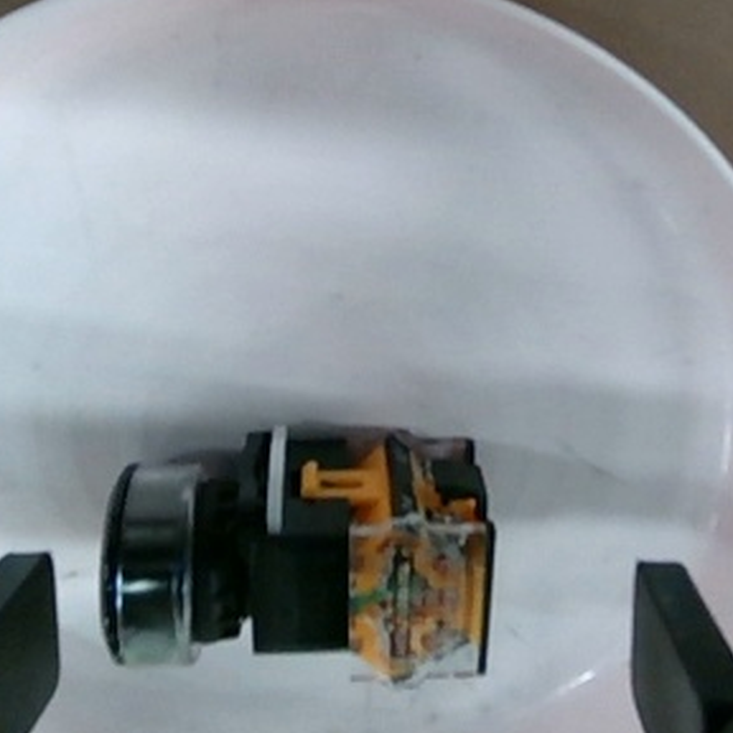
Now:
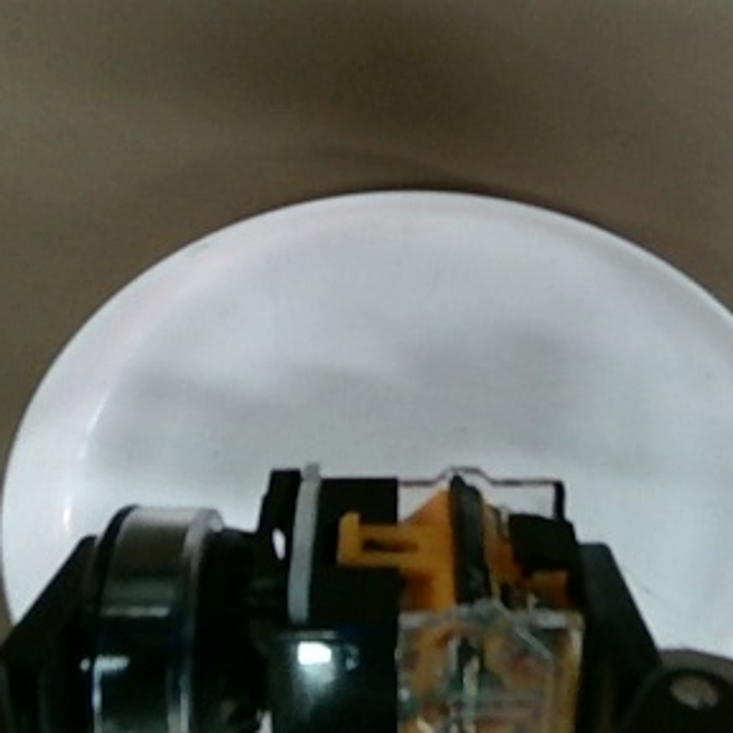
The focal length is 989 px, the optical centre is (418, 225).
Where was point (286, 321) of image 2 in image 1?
[94, 179]
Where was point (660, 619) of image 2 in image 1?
[620, 501]
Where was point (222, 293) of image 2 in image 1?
[3, 150]
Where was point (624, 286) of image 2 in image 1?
[514, 73]
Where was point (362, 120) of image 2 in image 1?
out of view
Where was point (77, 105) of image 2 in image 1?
out of view
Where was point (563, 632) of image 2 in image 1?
moved
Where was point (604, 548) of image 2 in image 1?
on the gripper
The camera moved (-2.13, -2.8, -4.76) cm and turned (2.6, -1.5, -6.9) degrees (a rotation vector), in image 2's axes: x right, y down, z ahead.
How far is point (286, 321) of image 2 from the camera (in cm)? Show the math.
In image 1: (94, 179)
Lens distortion: small
Corrected for the turn = (94, 179) rotated by (-2.6, 1.5, 6.9) degrees = (128, 187)
Parallax in x = 128 - 286 = -158 px
Pixels from centre = 128 - 418 = -290 px
Depth = (focal length * move right - pixels from centre * move ahead) / parallax = (989 * (-2.13) - (-290) * (-4.76)) / (-158) = (-2106.57 - 1380.4) / (-158) = -3486.97 / (-158) = 22.1 cm
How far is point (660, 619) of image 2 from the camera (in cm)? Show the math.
In image 1: (620, 501)
Lens distortion: small
Corrected for the turn = (620, 501) rotated by (-2.6, 1.5, 6.9) degrees = (612, 576)
Parallax in x = 612 - 660 = -48 px
Pixels from centre = 612 - 418 = 194 px
Depth = (focal length * move right - pixels from centre * move ahead) / parallax = (989 * (-2.13) - 194 * (-4.76)) / (-48) = (-2106.57 - (-923.44)) / (-48) = -1183.13 / (-48) = 24.6 cm
